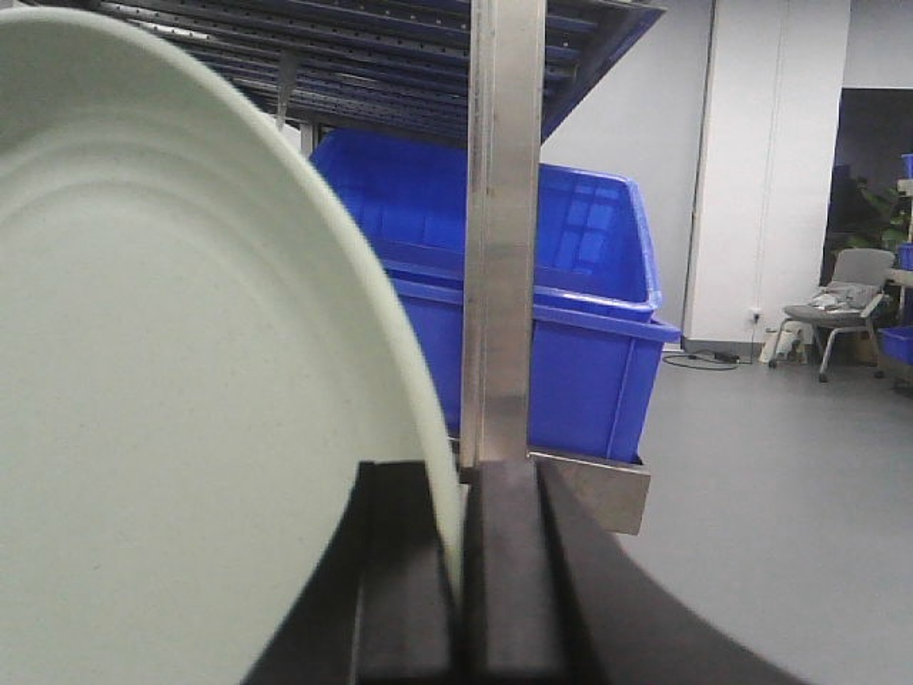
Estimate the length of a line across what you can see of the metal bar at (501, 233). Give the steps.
Real span ~ 5.9 cm
Endpoints: (466, 232), (533, 235)
Apparent span = sqrt((533 - 466)**2 + (235 - 232)**2) = 67 px
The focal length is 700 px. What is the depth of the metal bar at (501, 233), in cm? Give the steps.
Depth = focal length * real span / apparent span = 700 * 5.9 / 67 = 61.6 cm
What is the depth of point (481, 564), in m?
0.09
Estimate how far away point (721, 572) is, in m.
1.91
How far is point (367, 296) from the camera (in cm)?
11.6
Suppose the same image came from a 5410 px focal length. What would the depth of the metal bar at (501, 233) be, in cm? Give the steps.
Depth = focal length * real span / apparent span = 5410 * 5.9 / 67 = 476.4 cm
